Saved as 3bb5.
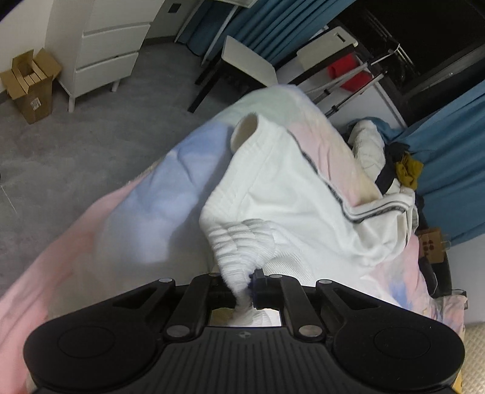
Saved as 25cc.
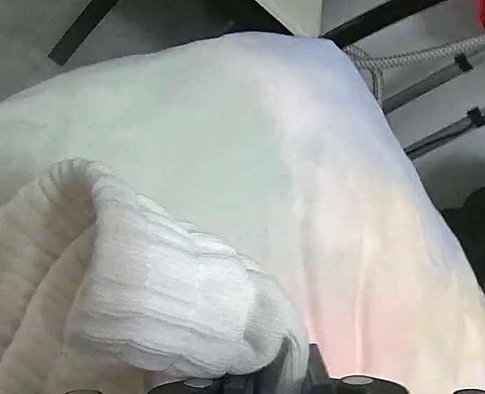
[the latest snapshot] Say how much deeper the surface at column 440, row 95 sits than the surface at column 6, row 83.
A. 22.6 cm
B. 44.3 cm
A. 22.6 cm
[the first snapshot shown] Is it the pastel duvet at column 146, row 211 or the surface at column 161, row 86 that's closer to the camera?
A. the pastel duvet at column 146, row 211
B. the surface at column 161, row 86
A. the pastel duvet at column 146, row 211
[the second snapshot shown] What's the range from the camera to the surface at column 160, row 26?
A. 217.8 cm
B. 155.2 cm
B. 155.2 cm
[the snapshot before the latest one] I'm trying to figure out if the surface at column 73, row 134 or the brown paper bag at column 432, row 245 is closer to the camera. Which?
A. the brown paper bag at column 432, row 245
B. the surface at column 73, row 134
B. the surface at column 73, row 134
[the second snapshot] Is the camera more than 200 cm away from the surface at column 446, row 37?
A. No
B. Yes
A. No
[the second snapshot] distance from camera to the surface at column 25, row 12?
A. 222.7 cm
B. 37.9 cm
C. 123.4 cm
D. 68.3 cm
C. 123.4 cm
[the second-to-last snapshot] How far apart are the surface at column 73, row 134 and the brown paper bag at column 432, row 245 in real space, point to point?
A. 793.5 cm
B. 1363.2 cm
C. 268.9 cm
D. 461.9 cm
C. 268.9 cm
